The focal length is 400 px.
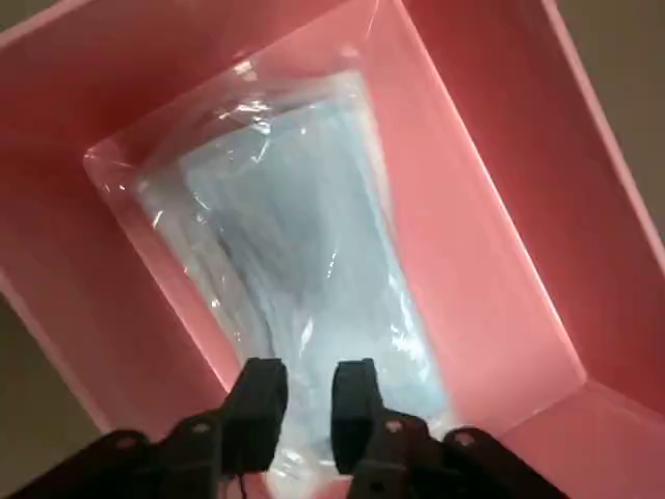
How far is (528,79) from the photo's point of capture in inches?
7.12

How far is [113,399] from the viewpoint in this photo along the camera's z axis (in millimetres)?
167

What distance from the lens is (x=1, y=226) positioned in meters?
0.161

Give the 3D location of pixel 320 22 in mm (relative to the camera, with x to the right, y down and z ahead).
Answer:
(-9, -139, 240)

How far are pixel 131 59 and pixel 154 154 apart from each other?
0.215ft

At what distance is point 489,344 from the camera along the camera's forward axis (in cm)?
27.0

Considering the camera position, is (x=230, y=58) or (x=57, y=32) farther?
(x=230, y=58)

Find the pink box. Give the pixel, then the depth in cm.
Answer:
[499, 156], 23.8 cm

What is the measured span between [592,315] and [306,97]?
21.4 cm

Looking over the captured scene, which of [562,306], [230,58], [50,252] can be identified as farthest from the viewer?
[562,306]

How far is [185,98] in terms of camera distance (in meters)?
0.239

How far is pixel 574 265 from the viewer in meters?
0.226

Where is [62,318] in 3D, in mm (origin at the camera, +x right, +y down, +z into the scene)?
(-113, 27, 165)

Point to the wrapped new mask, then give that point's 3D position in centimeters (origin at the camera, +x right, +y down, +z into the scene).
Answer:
(302,239), at (-2.0, -0.9, 24.4)

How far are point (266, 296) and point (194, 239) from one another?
5.6 cm

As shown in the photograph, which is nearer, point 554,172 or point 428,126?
point 554,172

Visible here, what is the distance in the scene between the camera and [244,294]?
0.815ft

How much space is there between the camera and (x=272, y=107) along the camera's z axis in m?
0.241

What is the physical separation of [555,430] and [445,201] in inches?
6.47
